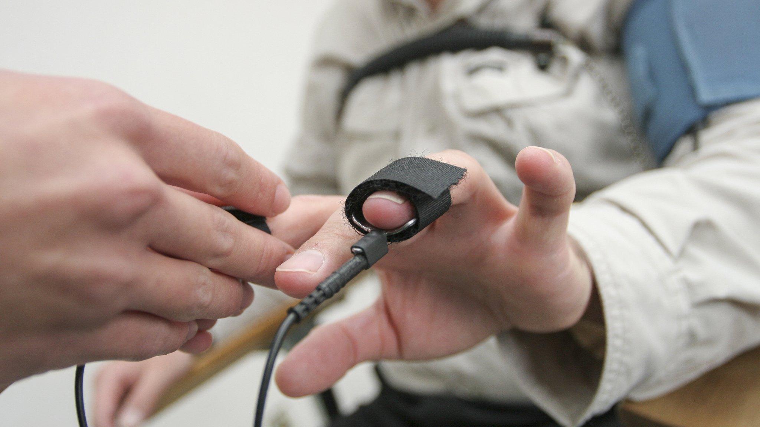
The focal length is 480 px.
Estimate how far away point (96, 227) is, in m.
0.151
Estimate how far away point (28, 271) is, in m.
0.143
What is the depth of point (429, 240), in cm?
23.7
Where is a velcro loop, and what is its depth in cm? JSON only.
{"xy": [410, 186], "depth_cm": 18.1}
